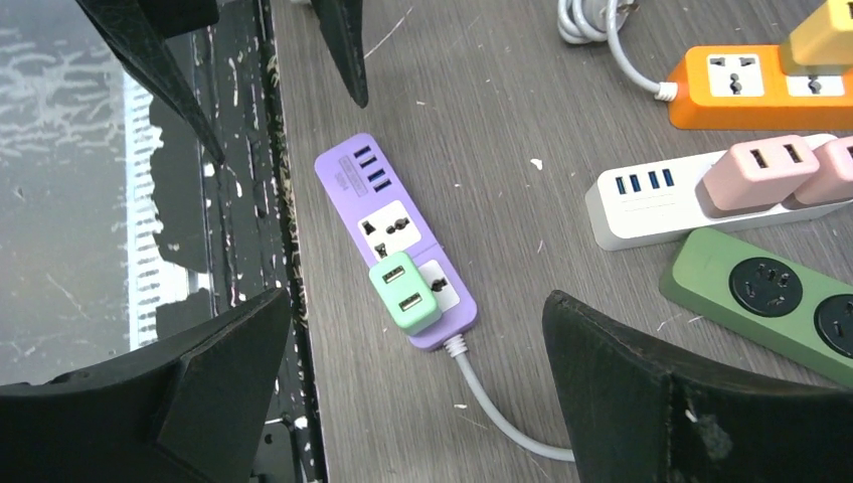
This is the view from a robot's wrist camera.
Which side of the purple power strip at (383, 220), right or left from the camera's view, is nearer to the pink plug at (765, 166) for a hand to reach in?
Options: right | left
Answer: right
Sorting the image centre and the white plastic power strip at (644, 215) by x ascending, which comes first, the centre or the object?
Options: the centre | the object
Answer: the centre
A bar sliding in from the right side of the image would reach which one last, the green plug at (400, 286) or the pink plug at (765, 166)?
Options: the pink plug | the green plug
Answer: the green plug
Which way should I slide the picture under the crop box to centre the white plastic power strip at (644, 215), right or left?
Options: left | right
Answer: left
